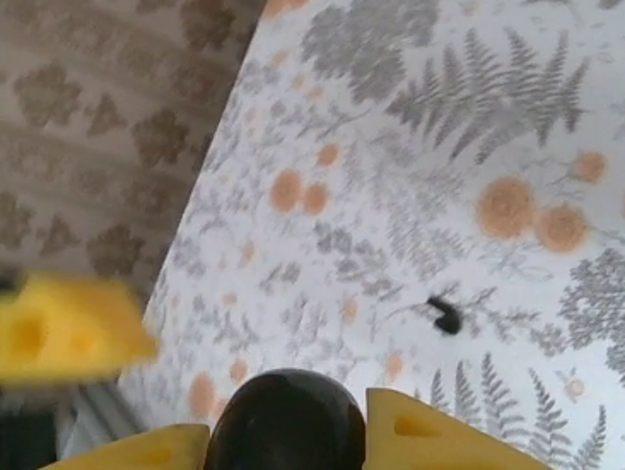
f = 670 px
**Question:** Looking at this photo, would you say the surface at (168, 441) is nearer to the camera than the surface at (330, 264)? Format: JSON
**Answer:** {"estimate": true}

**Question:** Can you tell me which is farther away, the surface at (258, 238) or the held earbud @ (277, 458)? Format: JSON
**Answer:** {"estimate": "surface at (258, 238)"}

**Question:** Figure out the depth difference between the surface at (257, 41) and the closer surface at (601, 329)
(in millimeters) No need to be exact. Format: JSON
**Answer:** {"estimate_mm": 302}

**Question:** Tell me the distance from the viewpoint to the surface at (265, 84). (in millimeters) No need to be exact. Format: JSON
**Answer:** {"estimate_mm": 656}

